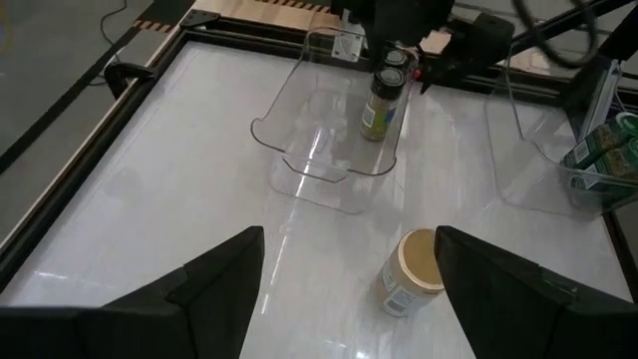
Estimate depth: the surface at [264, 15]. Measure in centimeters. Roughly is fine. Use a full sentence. The z-distance from the camera to the surface at [264, 15] is 68 centimeters.
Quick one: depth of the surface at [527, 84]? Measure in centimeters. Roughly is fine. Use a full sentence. Looking through the camera, the surface at [527, 84] is about 61 centimeters away.
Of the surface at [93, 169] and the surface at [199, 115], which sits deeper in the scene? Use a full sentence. When the surface at [93, 169] and the surface at [199, 115] are compared by camera distance, the farther is the surface at [199, 115].
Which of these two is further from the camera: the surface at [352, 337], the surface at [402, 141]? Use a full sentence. In this photo, of the surface at [352, 337] and the surface at [402, 141], the more distant one is the surface at [402, 141].
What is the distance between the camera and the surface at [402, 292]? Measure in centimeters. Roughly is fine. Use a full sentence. Looking through the camera, the surface at [402, 292] is about 30 centimeters away.
